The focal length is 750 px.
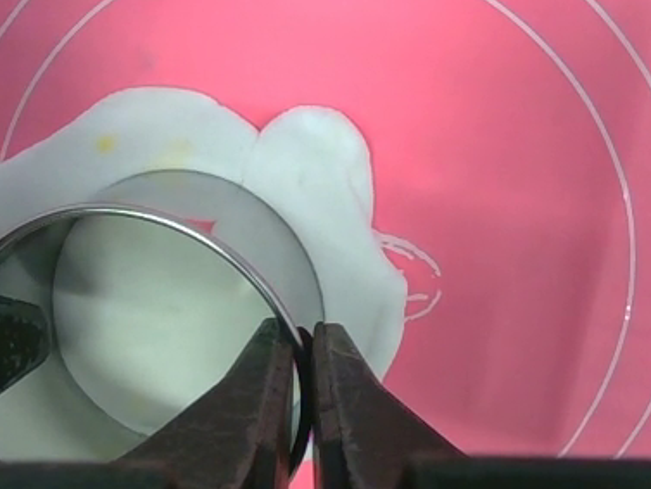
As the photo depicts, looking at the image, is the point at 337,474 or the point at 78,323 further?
the point at 78,323

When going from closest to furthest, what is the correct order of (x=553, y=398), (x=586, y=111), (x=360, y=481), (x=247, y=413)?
1. (x=360, y=481)
2. (x=247, y=413)
3. (x=586, y=111)
4. (x=553, y=398)

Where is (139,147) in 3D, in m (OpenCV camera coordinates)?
(-0.040, -0.021, 0.162)

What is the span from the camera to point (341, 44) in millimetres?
151

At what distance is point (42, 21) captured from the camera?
0.16m

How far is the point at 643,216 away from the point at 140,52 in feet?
0.36

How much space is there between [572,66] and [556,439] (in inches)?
3.30

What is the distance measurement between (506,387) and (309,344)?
0.05 m

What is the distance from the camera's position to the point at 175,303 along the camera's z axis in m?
0.16

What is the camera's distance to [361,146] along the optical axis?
0.510 ft

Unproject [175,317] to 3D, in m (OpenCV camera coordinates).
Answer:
(-0.032, 0.016, 0.162)

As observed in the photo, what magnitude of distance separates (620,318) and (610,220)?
22 millimetres

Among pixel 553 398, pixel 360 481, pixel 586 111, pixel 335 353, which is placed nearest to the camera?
pixel 360 481

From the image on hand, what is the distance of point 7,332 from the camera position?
136 mm

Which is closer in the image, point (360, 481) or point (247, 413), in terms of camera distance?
point (360, 481)

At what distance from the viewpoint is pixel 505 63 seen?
148mm

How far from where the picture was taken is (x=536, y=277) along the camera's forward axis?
161 millimetres

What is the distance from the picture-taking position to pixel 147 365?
0.17 meters

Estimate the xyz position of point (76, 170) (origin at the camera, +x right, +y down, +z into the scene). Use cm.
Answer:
(-5.5, -1.6, 16.5)

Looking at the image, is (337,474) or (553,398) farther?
(553,398)

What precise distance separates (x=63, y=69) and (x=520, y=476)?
0.15 meters

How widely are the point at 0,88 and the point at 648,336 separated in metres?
0.15

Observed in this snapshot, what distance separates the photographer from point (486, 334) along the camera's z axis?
0.17m
